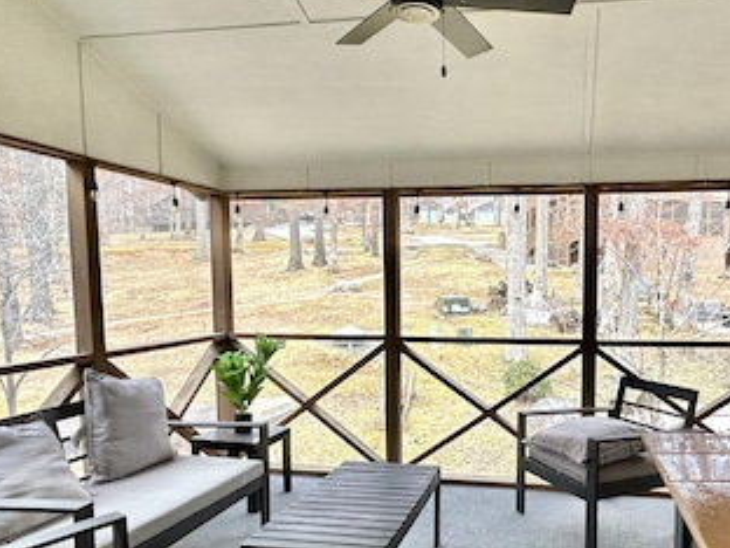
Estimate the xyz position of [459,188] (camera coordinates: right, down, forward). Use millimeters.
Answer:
(743, -609, 4464)

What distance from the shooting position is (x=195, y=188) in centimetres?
494

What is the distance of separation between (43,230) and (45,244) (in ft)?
0.30

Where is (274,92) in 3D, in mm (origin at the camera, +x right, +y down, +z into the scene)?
(-507, -1110, 4104)

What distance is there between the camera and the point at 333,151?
15.3 feet

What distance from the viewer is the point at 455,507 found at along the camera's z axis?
392 cm

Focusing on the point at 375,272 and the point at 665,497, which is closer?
the point at 665,497

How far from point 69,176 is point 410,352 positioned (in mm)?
2486

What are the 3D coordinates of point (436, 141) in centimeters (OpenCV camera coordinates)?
(55, -91, 434)

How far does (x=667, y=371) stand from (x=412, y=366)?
2.06 metres

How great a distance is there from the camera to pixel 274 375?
5173 mm

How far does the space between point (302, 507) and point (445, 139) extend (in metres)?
2.66

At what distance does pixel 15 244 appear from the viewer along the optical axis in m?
4.40

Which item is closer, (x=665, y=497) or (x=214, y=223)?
(x=665, y=497)

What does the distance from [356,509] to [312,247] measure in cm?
294

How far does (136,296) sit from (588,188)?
132 inches

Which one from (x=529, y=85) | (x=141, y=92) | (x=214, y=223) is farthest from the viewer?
(x=214, y=223)

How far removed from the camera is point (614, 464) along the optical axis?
3.22 metres

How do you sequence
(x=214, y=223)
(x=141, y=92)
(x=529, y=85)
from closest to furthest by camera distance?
(x=529, y=85) → (x=141, y=92) → (x=214, y=223)

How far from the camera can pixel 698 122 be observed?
3639 mm

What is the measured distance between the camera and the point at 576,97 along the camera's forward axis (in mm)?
3650

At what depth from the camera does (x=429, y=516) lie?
12.3 feet
